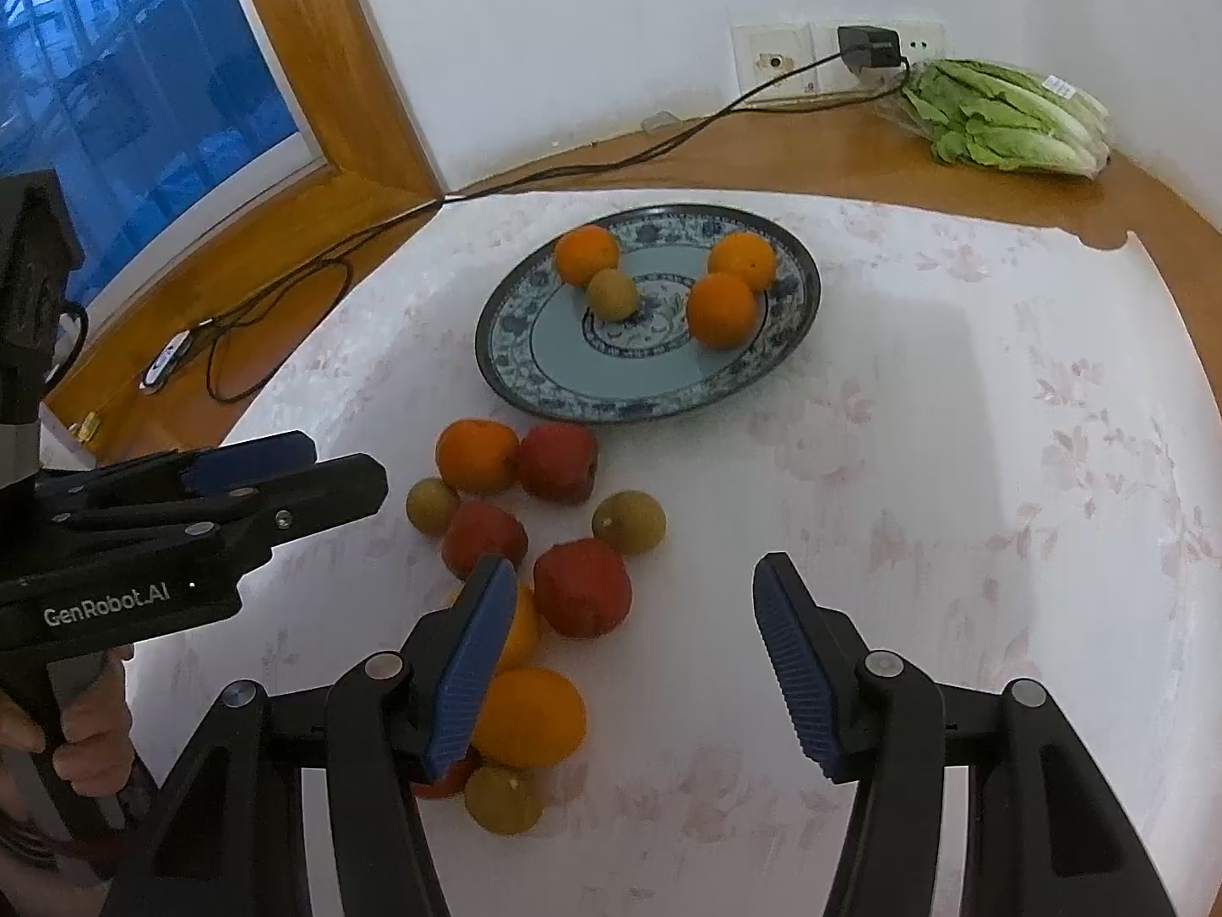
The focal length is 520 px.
If I'm looking through this camera, how far away is the small green-brown fruit seen at (628, 521)?
A) 175 mm B) 91 mm C) 638 mm D) 334 mm
A

If I'm looking through this camera, how far away is the black plug?
A) 582 mm B) 357 mm
B

If I'm looking through this camera, how far away is the brown wooden ledge?
A) 823 mm B) 1240 mm C) 362 mm D) 546 mm
C

If I'm looking through this camera, how far away is the red fruit seen at (582, 586)?
A) 156 mm B) 36 mm C) 75 mm D) 324 mm
A

If I'm looking through this camera, how far away is the large orange?
A) 131 mm B) 65 mm
A

